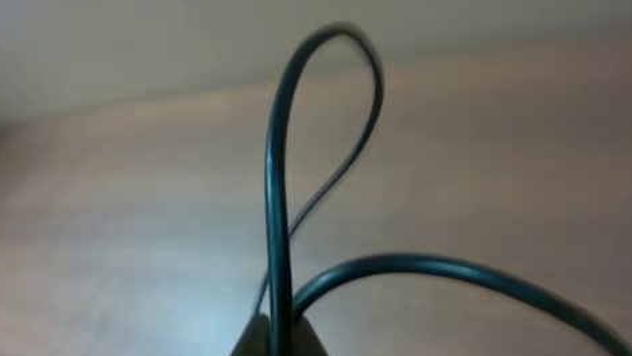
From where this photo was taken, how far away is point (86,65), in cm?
65.1 cm

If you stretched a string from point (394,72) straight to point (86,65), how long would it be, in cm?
47.8 cm

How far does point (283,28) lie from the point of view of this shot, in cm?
50.2 cm

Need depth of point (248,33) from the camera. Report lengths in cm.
51.9 cm

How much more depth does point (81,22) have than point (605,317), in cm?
31.9 cm

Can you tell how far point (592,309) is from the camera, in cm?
26.4 cm

